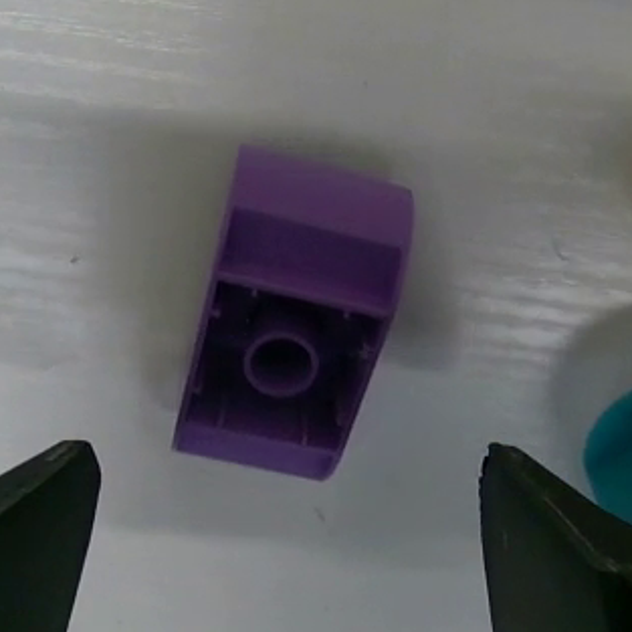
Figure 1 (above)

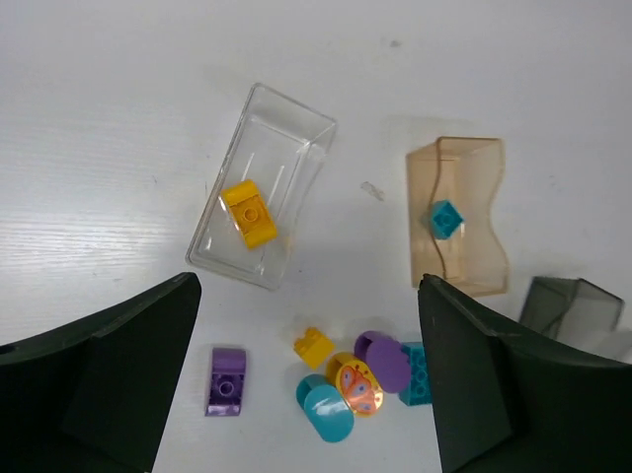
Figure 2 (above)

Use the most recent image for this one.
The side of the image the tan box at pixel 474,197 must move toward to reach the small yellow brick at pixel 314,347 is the left.
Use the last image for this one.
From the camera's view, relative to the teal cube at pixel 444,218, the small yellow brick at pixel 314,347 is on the left.
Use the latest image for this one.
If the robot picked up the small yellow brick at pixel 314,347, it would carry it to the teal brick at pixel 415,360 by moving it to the right in the frame.
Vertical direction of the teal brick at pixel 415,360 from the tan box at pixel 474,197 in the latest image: down
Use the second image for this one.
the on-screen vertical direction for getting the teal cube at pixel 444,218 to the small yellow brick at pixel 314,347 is down
